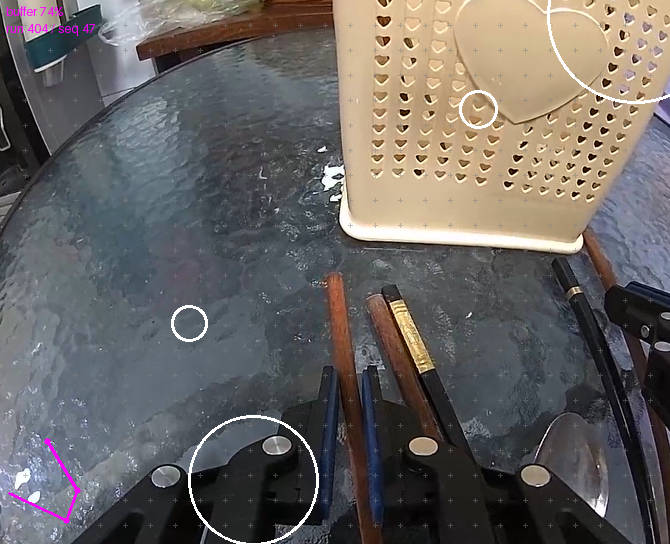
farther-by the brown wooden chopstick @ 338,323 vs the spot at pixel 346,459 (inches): 1.1
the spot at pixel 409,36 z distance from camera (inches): 3.7
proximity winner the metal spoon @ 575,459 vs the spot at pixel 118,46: metal spoon @ 575,459
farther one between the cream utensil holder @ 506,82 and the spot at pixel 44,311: spot at pixel 44,311
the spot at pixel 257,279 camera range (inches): 6.4
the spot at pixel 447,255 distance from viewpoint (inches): 6.6
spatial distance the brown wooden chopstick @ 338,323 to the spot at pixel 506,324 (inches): 2.8
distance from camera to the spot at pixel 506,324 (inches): 5.6
